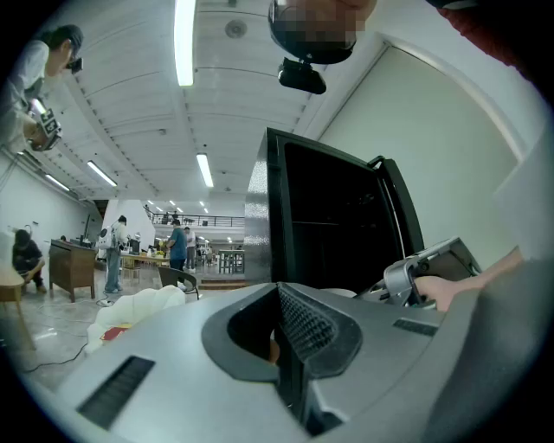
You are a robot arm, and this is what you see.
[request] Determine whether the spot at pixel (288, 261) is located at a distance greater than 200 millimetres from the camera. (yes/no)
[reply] no
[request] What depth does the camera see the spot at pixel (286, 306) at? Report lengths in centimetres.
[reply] about 8.7 centimetres
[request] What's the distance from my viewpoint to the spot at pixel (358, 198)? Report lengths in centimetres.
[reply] about 39.7 centimetres
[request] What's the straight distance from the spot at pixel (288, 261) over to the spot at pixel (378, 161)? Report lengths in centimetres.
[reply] about 44.5 centimetres
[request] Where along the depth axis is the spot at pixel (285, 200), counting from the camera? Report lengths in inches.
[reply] about 7.4 inches
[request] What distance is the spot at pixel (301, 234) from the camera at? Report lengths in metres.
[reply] about 0.554 metres
